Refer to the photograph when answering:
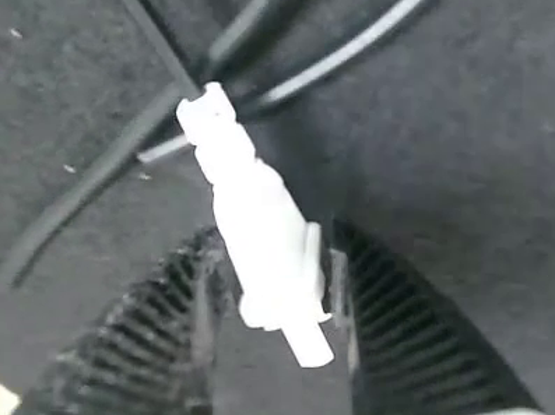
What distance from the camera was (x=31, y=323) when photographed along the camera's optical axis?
163mm

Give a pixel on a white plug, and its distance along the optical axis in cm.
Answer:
(257, 225), 11.1 cm

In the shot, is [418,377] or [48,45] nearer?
[418,377]

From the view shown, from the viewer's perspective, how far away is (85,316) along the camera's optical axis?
0.519 ft

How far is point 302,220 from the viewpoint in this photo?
0.121 meters

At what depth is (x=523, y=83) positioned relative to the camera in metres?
0.103

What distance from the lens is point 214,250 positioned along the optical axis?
0.121 metres

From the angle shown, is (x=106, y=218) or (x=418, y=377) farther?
(x=106, y=218)

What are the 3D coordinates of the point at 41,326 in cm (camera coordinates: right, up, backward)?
(-5.8, -2.9, -16.3)

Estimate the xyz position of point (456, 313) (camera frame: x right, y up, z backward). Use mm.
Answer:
(28, -17, -101)

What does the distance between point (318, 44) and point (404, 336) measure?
0.162 ft

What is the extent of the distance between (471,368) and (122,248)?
8.1 centimetres

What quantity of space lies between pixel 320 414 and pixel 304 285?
0.204ft

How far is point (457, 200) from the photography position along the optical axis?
11.9 cm

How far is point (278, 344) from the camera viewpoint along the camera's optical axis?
152 mm

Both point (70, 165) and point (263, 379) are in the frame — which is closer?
point (70, 165)

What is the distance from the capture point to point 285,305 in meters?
0.118

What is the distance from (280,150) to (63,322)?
0.252 feet
